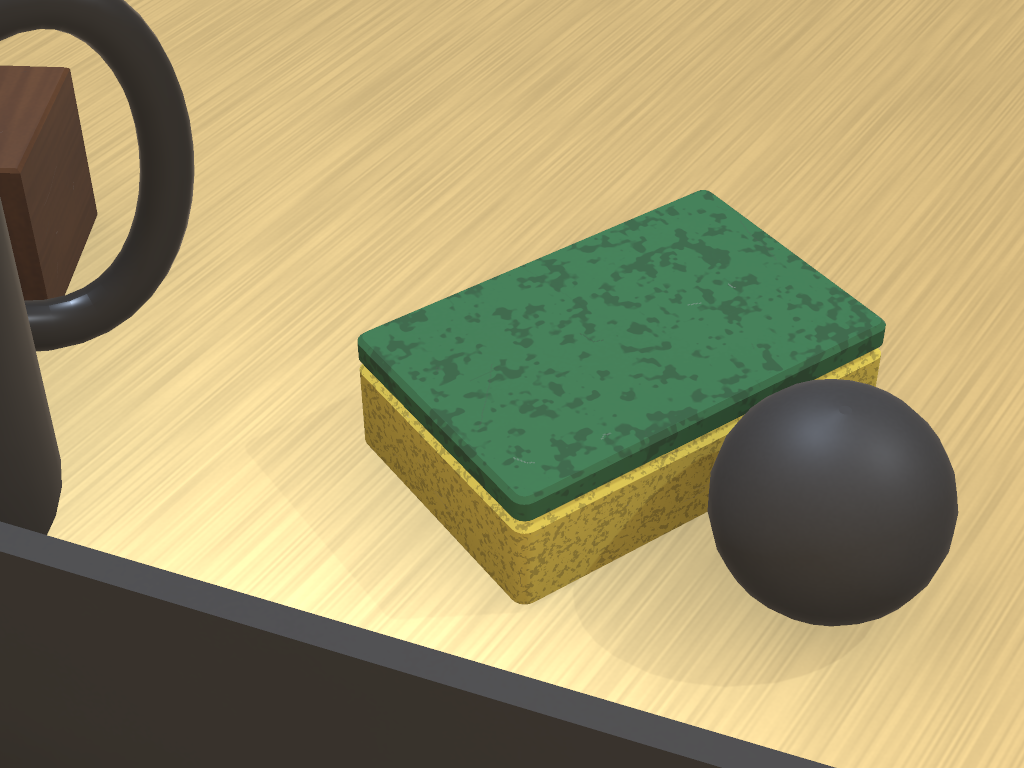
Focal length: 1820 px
Is the ball at x=832, y=502 in front of the spot at pixel x=880, y=305, as seen from the camera? Format: JSON

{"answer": true}

Judging from the image, how far is the ball at x=832, y=502 from the spot at pixel x=880, y=305 (centimeters)? Roughly is fine. Format: JSON

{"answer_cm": 11}

depth from camera for the sponge at x=600, y=385
(Unit: centimeters) Roughly is fine. Format: JSON

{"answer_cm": 33}

I need to know which is nearer the camera, the spot at pixel x=352, y=767 or the spot at pixel x=210, y=241. Format: JSON

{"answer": "spot at pixel x=352, y=767"}

What's the distance from my viewpoint to the spot at pixel x=580, y=223 (centimeters)? Roughly is fine. Format: JSON

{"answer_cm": 42}

In terms of distance from the camera, does the spot at pixel x=820, y=469 exceed the spot at pixel x=448, y=679? Format: JSON

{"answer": true}

